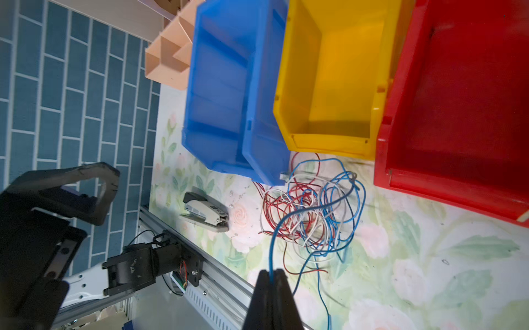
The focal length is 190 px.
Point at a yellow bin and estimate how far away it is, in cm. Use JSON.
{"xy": [328, 144], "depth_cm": 22.9}
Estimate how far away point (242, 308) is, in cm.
35.5
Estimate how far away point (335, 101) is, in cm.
26.2
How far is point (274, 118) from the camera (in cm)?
24.2
